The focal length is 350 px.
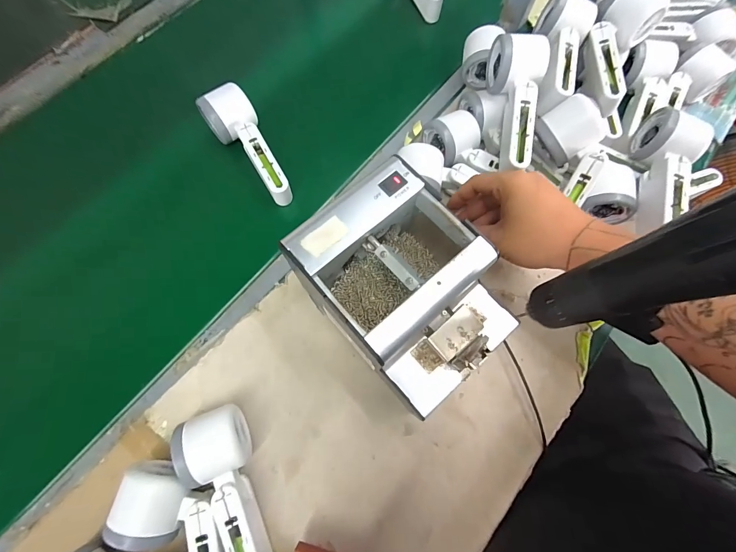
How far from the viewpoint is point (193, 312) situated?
1.785 feet

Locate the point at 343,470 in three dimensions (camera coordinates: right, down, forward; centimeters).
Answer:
(-2.5, 19.5, 35.2)

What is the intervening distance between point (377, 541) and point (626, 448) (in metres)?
0.295

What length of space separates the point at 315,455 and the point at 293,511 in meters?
0.052

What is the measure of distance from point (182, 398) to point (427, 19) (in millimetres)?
645

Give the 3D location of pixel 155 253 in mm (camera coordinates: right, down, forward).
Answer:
(-298, -32, 490)

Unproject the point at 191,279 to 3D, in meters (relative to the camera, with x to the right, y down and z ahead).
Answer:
(-0.275, 0.005, 0.544)

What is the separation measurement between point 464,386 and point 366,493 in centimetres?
14.5

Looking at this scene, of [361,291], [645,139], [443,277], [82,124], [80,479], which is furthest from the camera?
[82,124]

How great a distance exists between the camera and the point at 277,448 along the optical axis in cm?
35.2

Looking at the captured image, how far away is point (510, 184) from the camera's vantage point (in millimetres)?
320

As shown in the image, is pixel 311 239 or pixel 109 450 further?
pixel 109 450

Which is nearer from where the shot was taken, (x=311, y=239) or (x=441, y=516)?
(x=311, y=239)

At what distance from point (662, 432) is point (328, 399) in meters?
0.391

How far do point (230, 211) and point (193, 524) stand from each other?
0.468m

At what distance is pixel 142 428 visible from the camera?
14.07 inches

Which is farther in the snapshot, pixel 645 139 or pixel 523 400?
pixel 645 139

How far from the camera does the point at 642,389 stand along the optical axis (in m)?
0.438

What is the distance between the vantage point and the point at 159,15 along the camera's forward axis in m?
0.550

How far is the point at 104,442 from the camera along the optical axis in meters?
0.358

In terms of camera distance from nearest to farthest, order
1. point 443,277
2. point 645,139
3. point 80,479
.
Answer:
point 443,277, point 80,479, point 645,139

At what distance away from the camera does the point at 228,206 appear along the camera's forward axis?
61.8 cm

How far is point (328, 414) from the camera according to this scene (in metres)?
0.367
